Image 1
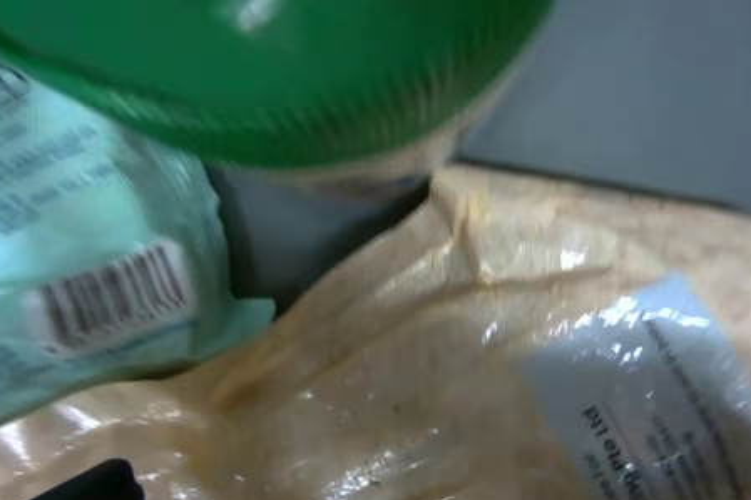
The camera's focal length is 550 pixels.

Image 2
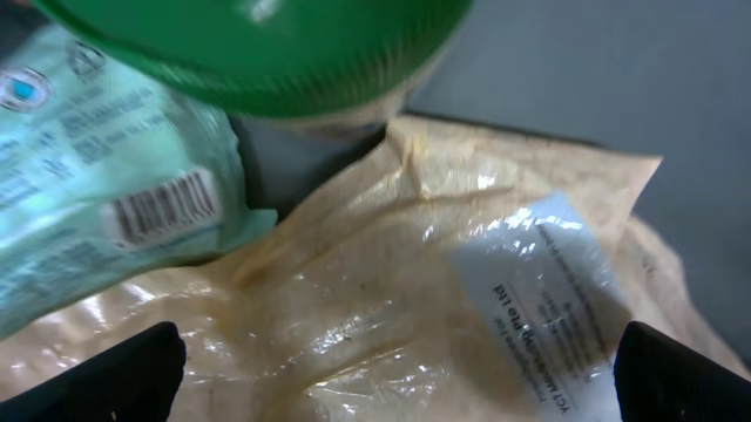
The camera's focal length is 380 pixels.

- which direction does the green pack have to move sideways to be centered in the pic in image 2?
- right
